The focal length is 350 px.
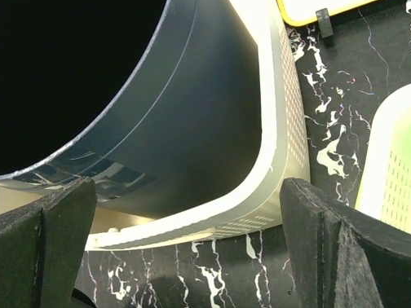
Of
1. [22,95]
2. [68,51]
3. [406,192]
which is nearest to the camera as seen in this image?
[406,192]

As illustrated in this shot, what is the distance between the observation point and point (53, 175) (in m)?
0.191

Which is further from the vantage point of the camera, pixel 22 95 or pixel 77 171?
pixel 22 95

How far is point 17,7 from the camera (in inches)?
12.19

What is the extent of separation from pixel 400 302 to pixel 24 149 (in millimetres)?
305

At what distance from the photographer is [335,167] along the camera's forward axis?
0.376m

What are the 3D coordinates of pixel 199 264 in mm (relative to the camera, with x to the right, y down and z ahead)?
(-7, 129, 416)

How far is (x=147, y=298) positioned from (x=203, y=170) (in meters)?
0.244

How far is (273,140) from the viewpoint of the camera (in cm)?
20.7

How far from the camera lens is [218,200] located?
0.212m

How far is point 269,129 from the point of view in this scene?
20.9 centimetres

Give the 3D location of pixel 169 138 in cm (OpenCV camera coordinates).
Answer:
(-2.2, -1.0, 21.5)

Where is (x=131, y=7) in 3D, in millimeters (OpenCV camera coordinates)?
(-77, -152, 362)

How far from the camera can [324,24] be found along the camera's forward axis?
1.274ft

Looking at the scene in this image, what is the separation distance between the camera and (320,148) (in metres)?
0.390

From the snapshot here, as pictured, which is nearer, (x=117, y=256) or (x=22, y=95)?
(x=22, y=95)

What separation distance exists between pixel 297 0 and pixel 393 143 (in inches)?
9.00

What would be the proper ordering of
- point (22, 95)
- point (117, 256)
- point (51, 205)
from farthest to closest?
point (117, 256)
point (22, 95)
point (51, 205)

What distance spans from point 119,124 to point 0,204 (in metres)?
0.184

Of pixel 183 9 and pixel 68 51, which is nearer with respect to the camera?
pixel 183 9

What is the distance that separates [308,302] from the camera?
0.113m

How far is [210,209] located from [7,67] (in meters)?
0.240

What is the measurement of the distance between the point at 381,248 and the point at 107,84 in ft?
1.302
